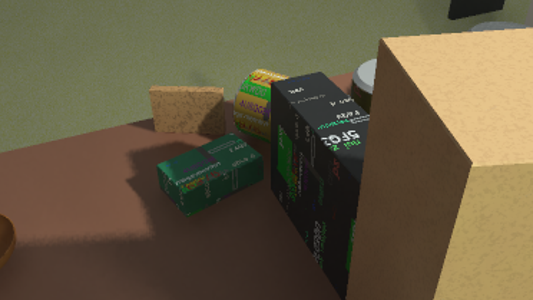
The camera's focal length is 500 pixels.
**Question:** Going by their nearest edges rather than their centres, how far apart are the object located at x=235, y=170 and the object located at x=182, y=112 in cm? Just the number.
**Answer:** 4.0

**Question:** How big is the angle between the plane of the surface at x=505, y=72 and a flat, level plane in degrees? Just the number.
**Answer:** 0

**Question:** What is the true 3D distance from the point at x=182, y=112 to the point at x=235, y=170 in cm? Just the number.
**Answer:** 12.2

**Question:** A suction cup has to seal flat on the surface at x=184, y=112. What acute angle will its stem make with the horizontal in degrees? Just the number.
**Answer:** 0

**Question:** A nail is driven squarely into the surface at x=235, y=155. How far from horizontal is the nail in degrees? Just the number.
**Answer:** 90

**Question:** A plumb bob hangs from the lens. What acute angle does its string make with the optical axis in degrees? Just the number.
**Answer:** 54

